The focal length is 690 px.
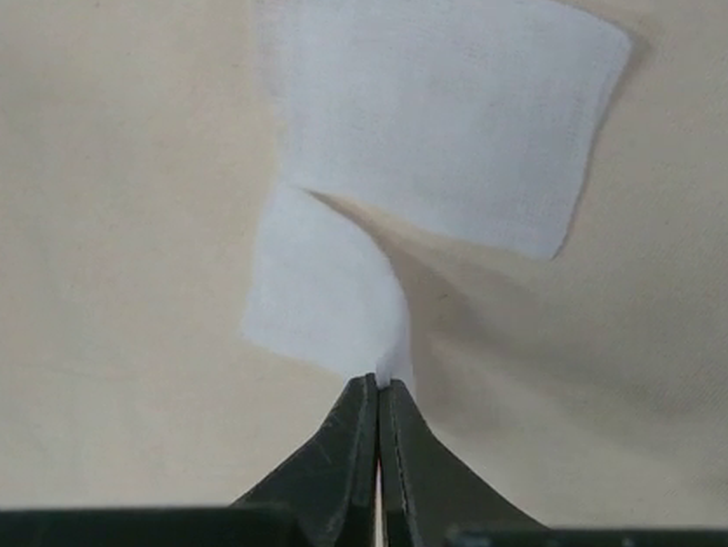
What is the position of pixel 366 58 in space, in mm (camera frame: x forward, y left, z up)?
(140, -1, 43)

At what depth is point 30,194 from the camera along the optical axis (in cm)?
20.5

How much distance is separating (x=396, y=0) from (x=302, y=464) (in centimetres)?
8.8

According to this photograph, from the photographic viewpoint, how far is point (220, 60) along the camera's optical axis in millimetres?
155

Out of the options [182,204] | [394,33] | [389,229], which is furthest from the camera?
[182,204]

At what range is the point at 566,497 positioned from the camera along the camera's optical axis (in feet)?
0.549

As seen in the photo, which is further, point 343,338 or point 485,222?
point 343,338

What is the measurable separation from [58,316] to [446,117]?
6.01 inches

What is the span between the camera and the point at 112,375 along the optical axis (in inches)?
8.96

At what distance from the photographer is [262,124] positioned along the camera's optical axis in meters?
0.158

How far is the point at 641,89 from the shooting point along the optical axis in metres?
0.120

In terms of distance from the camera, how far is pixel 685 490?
15.1 cm

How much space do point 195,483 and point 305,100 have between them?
147 mm

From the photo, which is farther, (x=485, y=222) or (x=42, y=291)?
(x=42, y=291)

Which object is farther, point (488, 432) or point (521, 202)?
point (488, 432)

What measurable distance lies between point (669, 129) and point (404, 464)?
76 millimetres

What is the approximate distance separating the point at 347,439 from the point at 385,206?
0.063 metres

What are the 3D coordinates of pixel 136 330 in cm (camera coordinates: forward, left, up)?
(21.1, 7.0, -1.7)

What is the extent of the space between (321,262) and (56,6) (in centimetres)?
8.8

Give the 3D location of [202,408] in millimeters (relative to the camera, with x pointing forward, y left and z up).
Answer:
(215, 51, -43)

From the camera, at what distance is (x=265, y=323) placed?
18.6cm

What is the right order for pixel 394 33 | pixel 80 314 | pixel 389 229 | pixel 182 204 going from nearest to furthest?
1. pixel 394 33
2. pixel 389 229
3. pixel 182 204
4. pixel 80 314

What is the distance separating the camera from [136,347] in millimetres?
216
